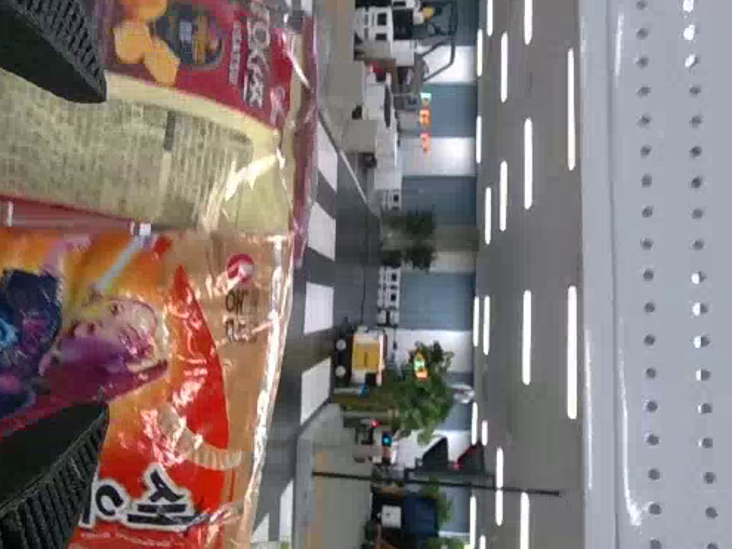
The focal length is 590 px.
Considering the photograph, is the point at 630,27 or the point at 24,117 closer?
the point at 24,117

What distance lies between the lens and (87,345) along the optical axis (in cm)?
24.9

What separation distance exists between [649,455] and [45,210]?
1.022 ft

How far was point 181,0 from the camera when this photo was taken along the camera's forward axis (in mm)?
288

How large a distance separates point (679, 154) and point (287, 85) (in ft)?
0.694

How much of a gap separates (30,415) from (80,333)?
39 mm

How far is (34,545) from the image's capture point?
11.6 cm

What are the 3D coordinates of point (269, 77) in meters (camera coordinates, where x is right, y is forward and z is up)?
(-0.053, 0.317, 0.110)

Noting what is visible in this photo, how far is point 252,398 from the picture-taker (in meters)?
0.270

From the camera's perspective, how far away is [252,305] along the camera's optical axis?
27.3 cm

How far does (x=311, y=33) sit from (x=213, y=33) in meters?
0.074

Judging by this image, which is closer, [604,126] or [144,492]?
[144,492]

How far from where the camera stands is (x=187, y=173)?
0.926ft

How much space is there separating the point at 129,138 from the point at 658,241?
263 millimetres

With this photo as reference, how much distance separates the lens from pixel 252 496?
27.8cm

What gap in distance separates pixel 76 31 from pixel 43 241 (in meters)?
0.163

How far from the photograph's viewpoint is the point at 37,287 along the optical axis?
25.1 cm

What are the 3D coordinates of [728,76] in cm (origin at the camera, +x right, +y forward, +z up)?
(18.5, 30.0, 10.2)

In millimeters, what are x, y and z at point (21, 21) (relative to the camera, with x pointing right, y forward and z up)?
(-66, 107, 49)

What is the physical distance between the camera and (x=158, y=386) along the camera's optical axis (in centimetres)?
25.3

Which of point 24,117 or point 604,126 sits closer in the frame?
point 24,117
